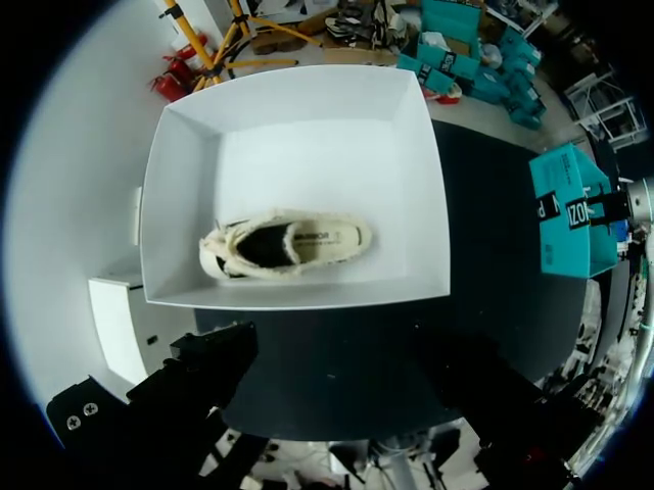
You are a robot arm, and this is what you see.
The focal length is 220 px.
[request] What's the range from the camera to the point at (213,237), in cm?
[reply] 27.5 centimetres
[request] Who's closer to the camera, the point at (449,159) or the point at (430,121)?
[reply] the point at (430,121)
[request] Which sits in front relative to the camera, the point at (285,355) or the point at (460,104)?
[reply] the point at (285,355)
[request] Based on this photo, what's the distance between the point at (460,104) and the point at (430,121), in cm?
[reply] 151.3 centimetres
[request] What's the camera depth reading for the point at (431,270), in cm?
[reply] 24.3 centimetres
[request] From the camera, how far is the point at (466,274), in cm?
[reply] 34.4 centimetres
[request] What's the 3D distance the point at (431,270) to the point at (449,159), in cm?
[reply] 24.4 centimetres
